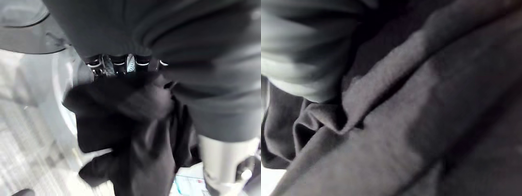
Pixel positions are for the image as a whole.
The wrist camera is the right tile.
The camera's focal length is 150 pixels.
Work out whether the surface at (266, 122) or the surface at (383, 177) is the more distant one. The surface at (266, 122) is further away.
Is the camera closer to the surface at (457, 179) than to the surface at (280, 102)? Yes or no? yes
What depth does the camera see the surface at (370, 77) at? I'd estimate 2.5 inches.
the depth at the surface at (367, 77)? It's roughly 2.6 inches from the lens.
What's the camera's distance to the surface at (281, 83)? Maybe 2.6 inches.
